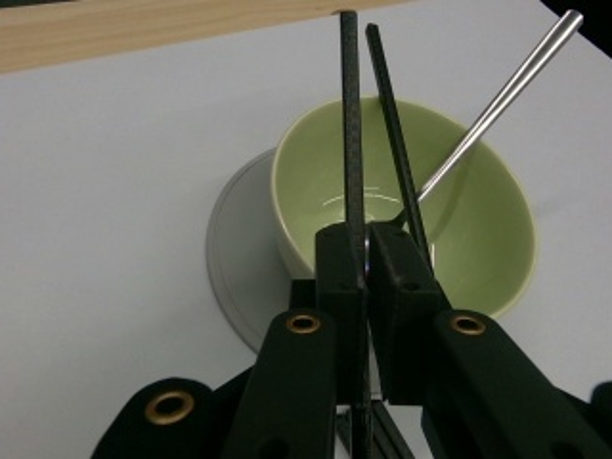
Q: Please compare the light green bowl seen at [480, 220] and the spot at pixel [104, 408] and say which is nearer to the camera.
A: the spot at pixel [104, 408]
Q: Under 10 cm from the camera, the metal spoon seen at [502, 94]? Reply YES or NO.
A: NO
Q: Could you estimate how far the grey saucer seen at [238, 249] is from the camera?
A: 22.2 cm
